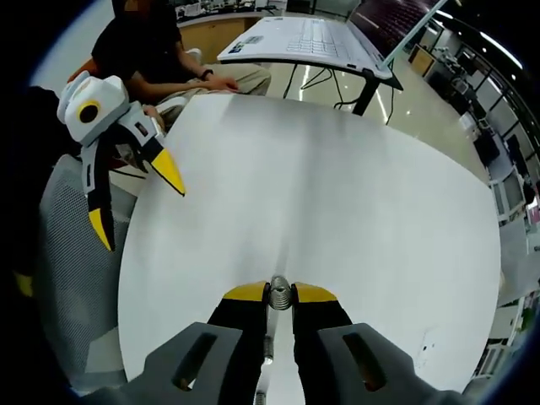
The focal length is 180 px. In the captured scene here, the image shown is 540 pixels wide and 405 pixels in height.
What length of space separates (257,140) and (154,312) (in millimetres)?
331

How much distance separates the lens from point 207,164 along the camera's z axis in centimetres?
27.2

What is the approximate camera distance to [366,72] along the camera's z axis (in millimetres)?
175

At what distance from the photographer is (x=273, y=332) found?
0.20 meters

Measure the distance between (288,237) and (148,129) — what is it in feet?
0.72

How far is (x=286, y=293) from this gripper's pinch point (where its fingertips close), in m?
0.02

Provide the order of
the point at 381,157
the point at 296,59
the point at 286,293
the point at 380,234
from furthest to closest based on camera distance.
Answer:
the point at 381,157, the point at 380,234, the point at 296,59, the point at 286,293

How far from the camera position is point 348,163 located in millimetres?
289

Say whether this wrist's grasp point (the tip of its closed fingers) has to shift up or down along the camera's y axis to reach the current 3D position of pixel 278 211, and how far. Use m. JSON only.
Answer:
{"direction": "up", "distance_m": 0.055}

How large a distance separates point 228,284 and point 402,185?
13.64 inches

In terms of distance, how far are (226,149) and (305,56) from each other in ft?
0.65

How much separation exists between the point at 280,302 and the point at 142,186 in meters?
0.30

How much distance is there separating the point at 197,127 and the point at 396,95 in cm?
264.6

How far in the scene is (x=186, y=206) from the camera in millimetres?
247

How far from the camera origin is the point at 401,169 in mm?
297

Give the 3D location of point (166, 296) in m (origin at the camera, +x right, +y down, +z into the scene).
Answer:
(-0.161, 0.131, 0.199)

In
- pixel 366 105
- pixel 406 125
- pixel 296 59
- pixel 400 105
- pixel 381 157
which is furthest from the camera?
pixel 400 105

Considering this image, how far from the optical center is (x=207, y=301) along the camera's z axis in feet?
0.67

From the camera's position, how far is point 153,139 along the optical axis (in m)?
0.14

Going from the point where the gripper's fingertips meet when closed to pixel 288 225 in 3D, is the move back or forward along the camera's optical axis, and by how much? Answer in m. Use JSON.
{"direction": "forward", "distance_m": 0.121}

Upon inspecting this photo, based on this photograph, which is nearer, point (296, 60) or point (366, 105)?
point (296, 60)

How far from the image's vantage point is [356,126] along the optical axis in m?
0.32

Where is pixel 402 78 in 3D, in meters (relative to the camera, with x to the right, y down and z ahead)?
(2.257, -2.295, 1.976)

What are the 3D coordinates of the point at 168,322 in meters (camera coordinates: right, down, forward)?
(-0.160, 0.171, 0.185)

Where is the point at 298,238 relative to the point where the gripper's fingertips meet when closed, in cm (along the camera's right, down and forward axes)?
(2.5, -1.8, 11.6)

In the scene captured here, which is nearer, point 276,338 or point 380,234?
point 276,338
